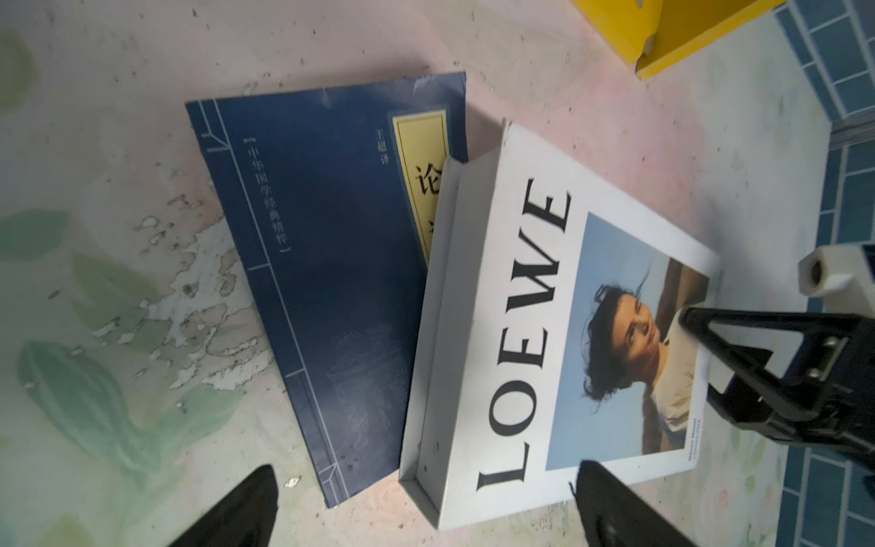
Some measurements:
- If you cut out the navy book located at (326, 162) and the white LOEWE portrait book located at (560, 371) and pasted them in a row keeping their left-to-right order, which would be leftmost, the navy book located at (326, 162) or the white LOEWE portrait book located at (560, 371)?
= the navy book
- To wedge a folded napkin into the gap between the white LOEWE portrait book located at (560, 371) and the navy book located at (326, 162), which side of the white LOEWE portrait book located at (560, 371) should it go against, from the camera's view: right or left?
= left
